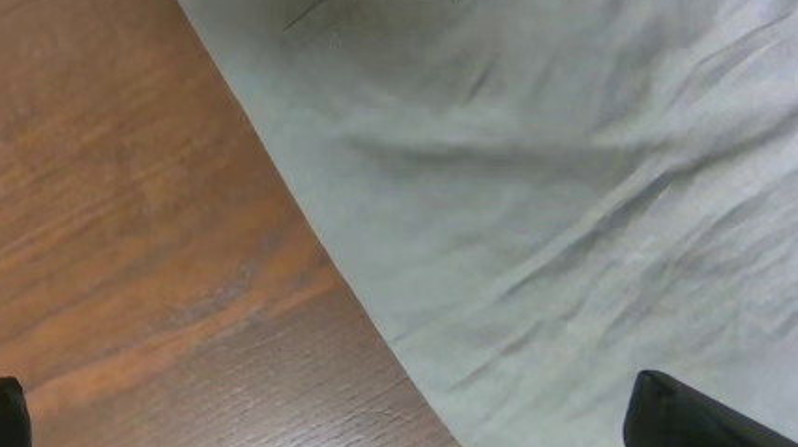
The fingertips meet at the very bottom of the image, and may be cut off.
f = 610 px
- required gripper move to reach the grey garment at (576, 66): Right by 10.4 cm, up by 1.9 cm and forward by 18.1 cm.
